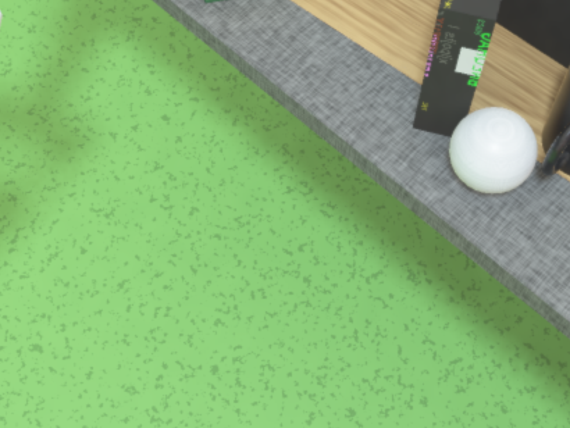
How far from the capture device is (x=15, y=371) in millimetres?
1487

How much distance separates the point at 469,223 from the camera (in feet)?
2.979

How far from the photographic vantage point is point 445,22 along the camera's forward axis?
805mm

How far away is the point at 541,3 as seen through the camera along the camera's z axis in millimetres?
933

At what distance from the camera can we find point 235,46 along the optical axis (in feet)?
3.221

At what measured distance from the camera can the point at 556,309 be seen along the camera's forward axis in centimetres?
87.7

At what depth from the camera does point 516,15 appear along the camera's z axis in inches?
38.13

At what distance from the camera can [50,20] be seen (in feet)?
5.707

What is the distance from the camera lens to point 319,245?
61.94 inches
